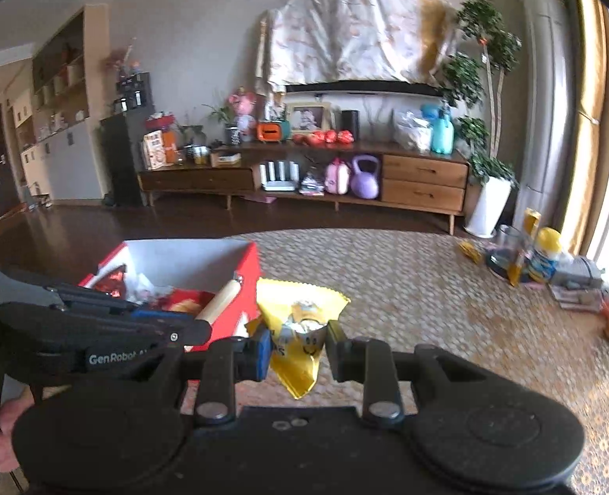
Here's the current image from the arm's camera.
The distance from the camera to the wooden sideboard at <424, 182> is one thousand five hundred eighty-two millimetres.
The vector from the wooden sideboard at <424, 182> to the crinkled yellow snack packet at <303, 327> has a length of one thousand six hundred sixty-eight millimetres.
The crinkled yellow snack packet at <303, 327> lies at roughly one hundred twenty-seven millimetres from the camera.
Comparing the point at <536, 268> with the point at <229, 318>, the nearer to the camera is the point at <229, 318>.
